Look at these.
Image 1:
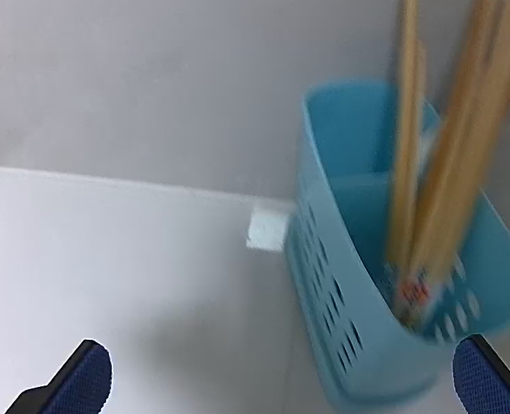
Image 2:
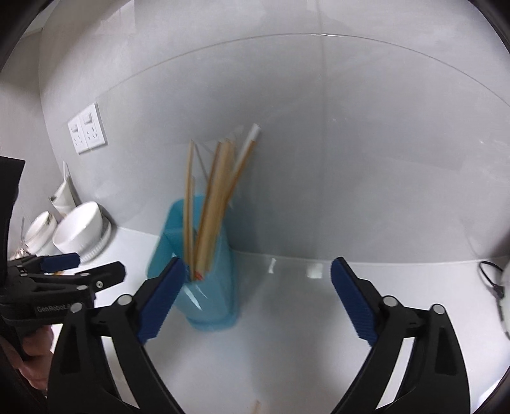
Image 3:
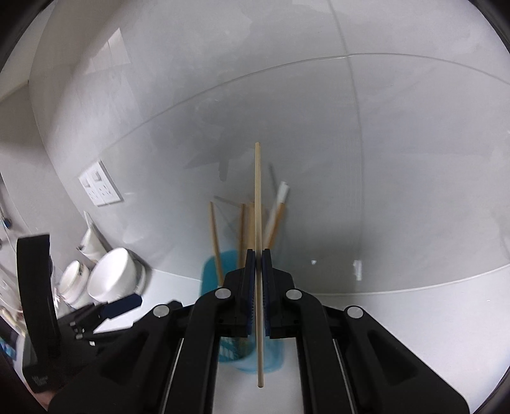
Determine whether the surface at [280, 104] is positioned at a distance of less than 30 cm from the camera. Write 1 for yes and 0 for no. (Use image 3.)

1

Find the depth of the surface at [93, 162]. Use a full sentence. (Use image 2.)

The distance between the camera and the surface at [93, 162] comes out to 33.2 cm.

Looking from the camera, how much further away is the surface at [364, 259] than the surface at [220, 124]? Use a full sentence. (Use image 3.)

Subtracting the depth of the surface at [220, 124] from that of the surface at [364, 259] gives 5.9 cm.

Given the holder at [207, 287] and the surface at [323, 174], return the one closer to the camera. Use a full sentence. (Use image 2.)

The nearer to the camera, of the holder at [207, 287] and the surface at [323, 174], is the holder at [207, 287].

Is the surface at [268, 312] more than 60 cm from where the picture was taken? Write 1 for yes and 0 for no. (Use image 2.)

0

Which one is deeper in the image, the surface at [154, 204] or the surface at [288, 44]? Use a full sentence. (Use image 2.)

Of the surface at [288, 44] and the surface at [154, 204], the one farther from the camera is the surface at [154, 204].

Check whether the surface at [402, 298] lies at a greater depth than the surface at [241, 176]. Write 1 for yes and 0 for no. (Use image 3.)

1

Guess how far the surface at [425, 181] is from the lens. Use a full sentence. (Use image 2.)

The distance from the camera to the surface at [425, 181] is 19.4 cm.

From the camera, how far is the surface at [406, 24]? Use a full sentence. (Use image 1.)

The surface at [406, 24] is at a depth of 19.4 cm.

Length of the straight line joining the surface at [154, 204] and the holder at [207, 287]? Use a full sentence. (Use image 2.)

The straight-line distance between the surface at [154, 204] and the holder at [207, 287] is 24.5 cm.

